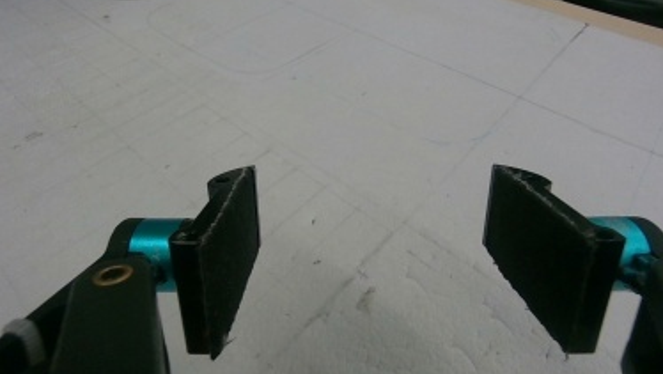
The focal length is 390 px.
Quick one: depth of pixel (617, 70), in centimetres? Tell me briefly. Estimated at 24.8 cm.
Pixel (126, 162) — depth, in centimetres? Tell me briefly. Somewhere near 19.5 cm.
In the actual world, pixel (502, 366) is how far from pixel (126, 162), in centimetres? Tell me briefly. Close to 18.8 cm.
